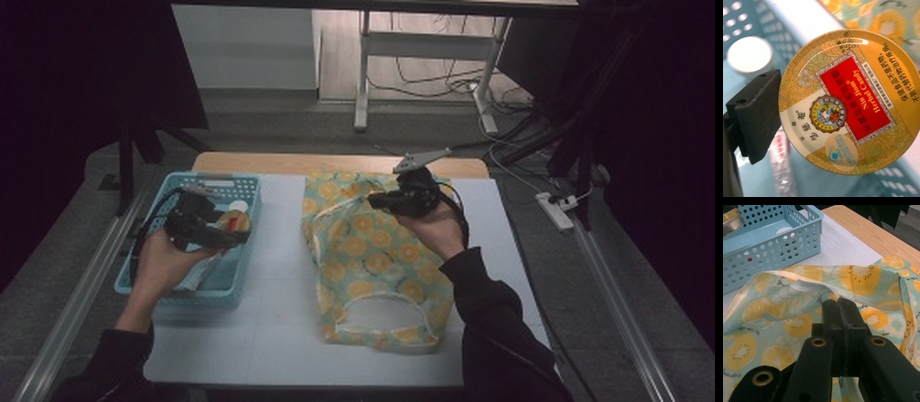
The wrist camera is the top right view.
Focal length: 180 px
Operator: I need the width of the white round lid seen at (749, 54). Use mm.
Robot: 41 mm wide.
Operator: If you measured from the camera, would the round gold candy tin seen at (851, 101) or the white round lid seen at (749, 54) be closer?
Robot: The round gold candy tin, it seems.
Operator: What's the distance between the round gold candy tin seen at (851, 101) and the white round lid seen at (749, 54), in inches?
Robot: The distance is about 5.3 in.
